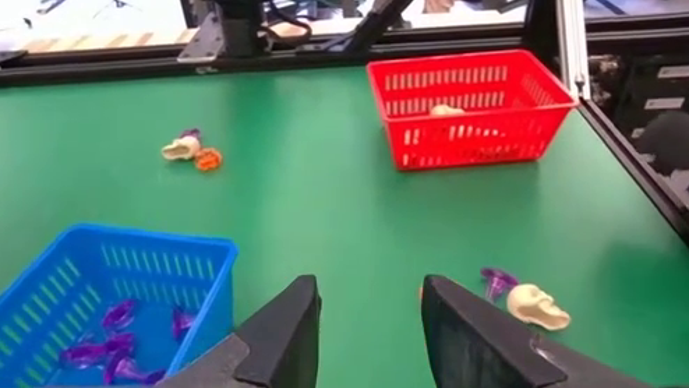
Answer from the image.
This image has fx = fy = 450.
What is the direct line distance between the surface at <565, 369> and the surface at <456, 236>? about 268 mm
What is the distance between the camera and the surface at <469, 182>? about 377 mm
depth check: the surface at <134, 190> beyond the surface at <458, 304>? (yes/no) yes
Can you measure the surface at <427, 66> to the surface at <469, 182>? about 126 mm
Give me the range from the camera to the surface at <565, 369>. about 62 mm
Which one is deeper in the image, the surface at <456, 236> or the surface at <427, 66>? the surface at <427, 66>
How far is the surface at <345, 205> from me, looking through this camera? about 359 mm
